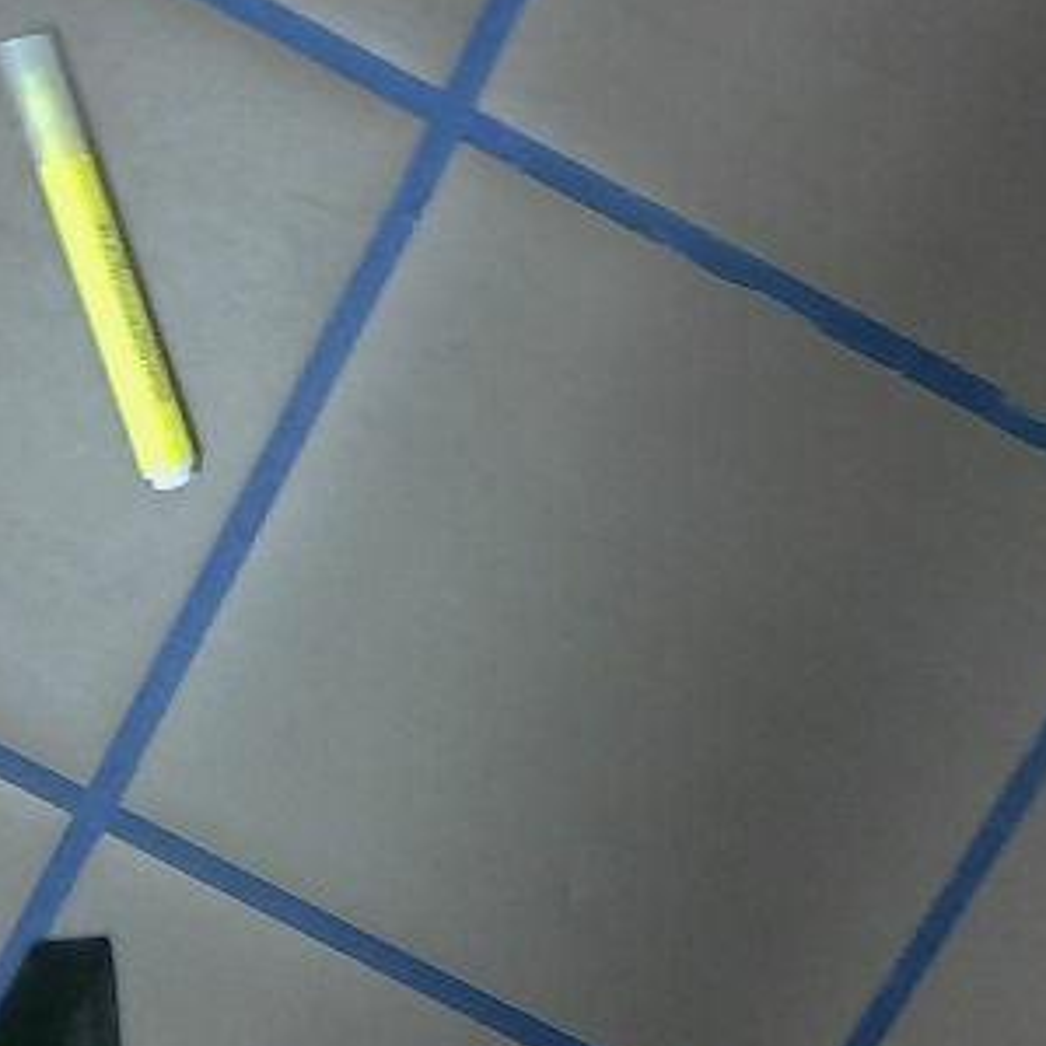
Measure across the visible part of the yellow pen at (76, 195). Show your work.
True span: about 13.4 cm
Edge pixels: (21, 35), (177, 485)
Apparent span = sqrt((177 - 21)^2 + (485 - 35)^2) = 476 px
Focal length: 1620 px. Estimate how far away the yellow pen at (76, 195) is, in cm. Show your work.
Depth = focal length * true span / apparent span = 1620 * 13.4 / 476 = 45.6 cm
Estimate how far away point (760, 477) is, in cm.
47.5
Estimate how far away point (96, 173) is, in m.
0.46
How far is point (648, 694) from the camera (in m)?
0.49
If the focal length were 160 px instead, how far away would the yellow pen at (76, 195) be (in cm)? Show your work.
Depth = focal length * true span / apparent span = 160 * 13.4 / 476 = 4.5 cm
